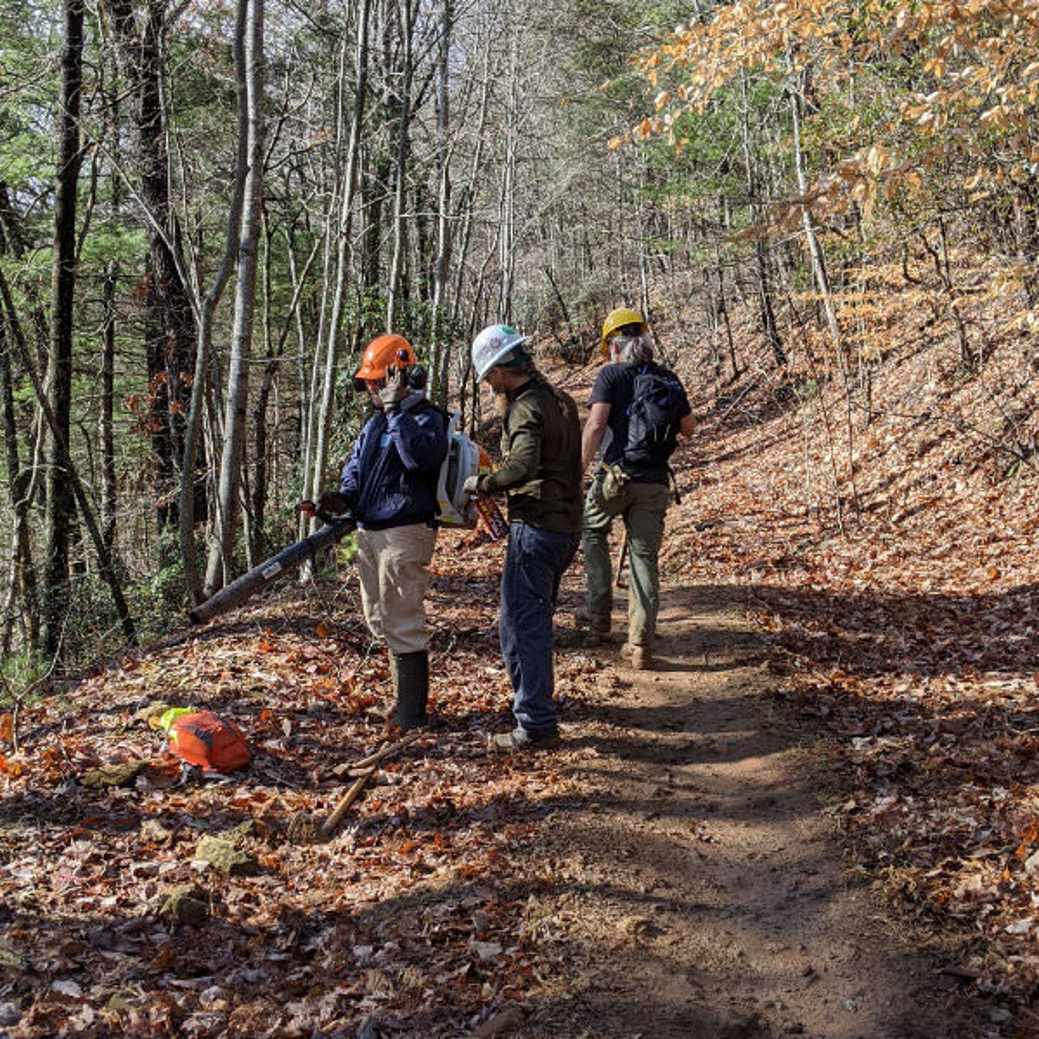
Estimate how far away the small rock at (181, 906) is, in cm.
430.5
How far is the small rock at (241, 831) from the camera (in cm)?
501.2
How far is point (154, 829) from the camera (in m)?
4.98
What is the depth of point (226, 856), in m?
4.73
